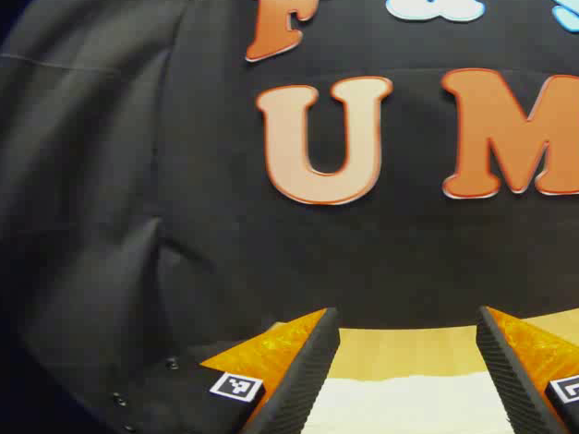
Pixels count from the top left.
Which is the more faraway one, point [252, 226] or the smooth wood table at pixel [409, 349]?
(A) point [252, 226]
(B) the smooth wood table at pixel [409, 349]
A
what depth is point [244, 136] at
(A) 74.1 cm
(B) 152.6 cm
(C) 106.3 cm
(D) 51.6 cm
A
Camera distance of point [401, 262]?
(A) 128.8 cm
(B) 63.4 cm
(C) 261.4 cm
B
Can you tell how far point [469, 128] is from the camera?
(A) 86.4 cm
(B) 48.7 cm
B
